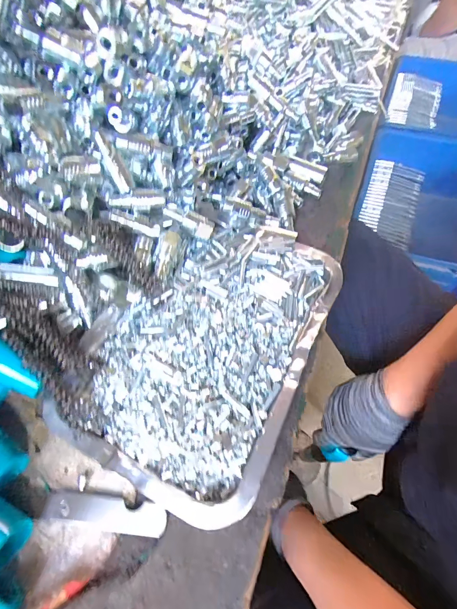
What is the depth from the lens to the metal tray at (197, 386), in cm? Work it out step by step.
Edges: (291, 231), (133, 486)
True size parallel to the image plane: about 27.7 cm
Size in the image = sqrt((291 - 133)^2 + (486 - 231)^2) = 300 px
Focal length: about 310 px
Distance from the camera = focal length * true size / size in the image = 310 * 27.7 / 300 = 28.6 cm
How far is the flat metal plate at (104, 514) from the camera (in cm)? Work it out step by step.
Edges: (45, 502), (167, 523)
True size parallel to the image plane: about 9.1 cm
Size in the image = sqrt((167 - 45)^2 + (523 - 502)^2) = 124 px
Distance from the camera = focal length * true size / size in the image = 310 * 9.1 / 124 = 22.8 cm
